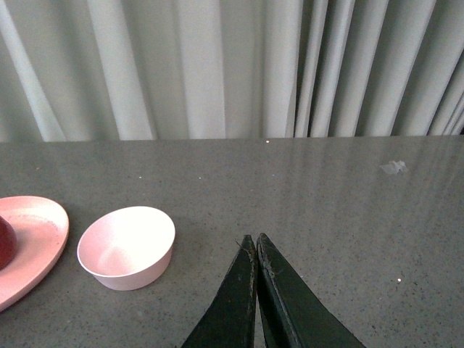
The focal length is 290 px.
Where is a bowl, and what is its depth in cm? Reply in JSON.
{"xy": [125, 249], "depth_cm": 40.2}
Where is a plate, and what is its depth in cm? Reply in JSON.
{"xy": [39, 220], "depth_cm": 44.6}
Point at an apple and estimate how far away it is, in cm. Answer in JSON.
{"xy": [9, 242], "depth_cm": 37.4}
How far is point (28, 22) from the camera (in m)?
0.544
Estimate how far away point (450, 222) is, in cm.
45.0
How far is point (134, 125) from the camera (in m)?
0.682
